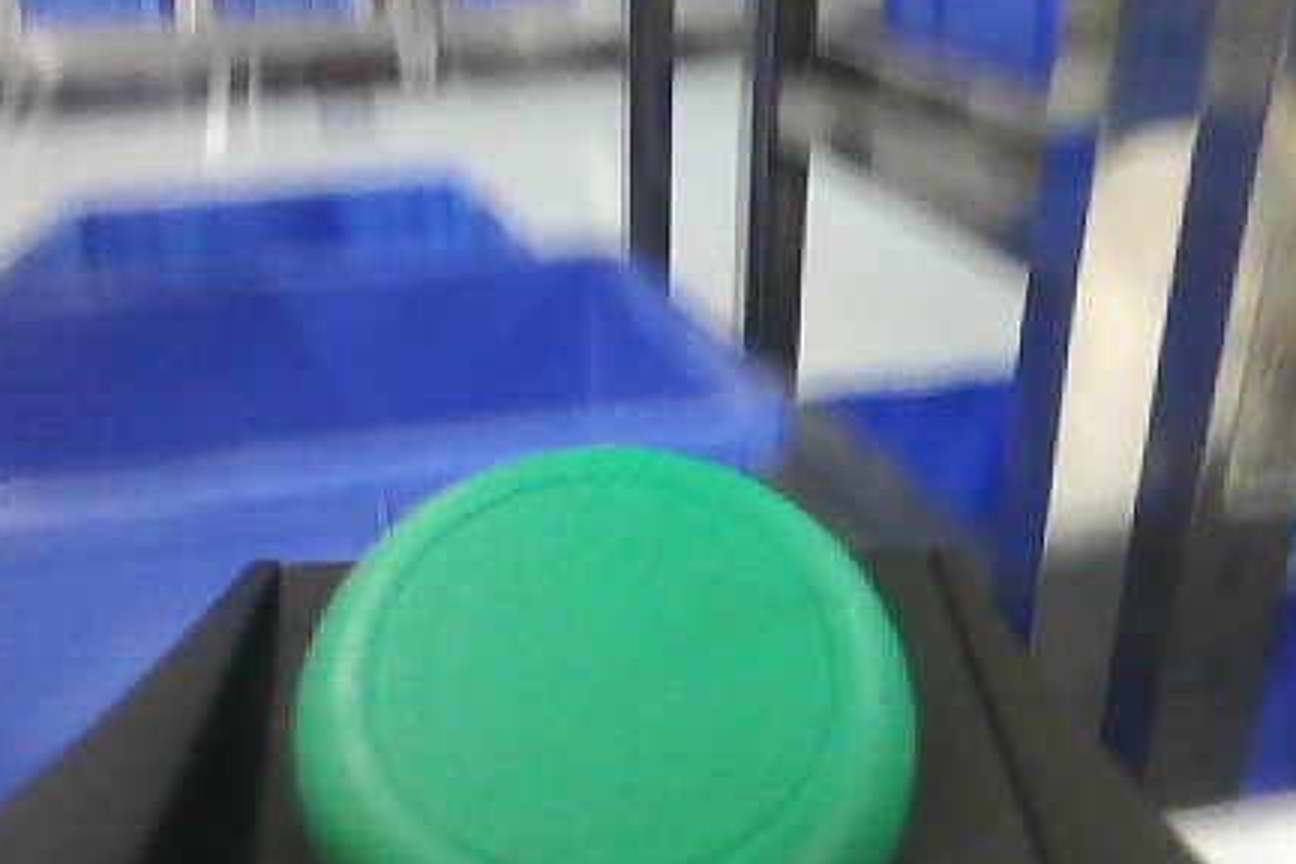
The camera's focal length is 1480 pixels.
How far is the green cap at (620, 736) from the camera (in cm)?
8.4
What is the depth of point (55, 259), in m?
1.078
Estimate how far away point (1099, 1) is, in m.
0.500
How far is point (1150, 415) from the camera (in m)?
0.621
